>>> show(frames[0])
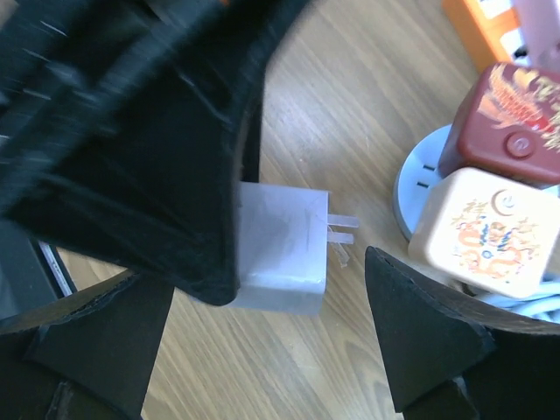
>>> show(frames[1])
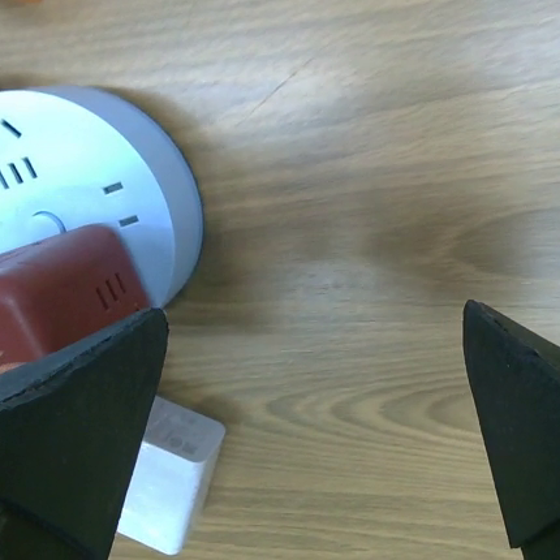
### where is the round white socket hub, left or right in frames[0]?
Right

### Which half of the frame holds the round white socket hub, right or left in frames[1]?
Left

